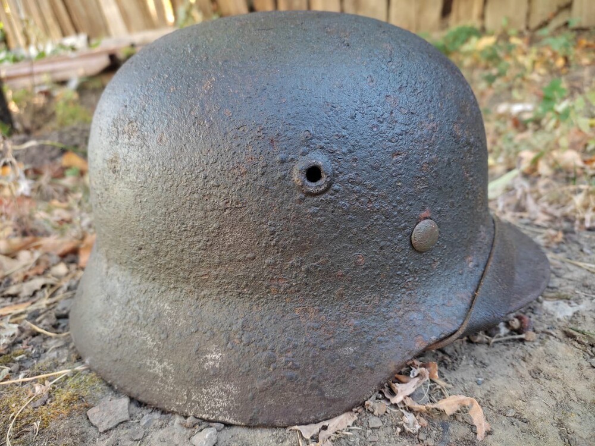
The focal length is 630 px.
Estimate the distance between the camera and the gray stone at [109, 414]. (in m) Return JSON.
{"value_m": 0.361}

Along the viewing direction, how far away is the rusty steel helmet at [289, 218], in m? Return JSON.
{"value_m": 0.340}

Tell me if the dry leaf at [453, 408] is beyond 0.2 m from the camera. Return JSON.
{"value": true}

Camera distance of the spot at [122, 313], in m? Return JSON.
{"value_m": 0.381}

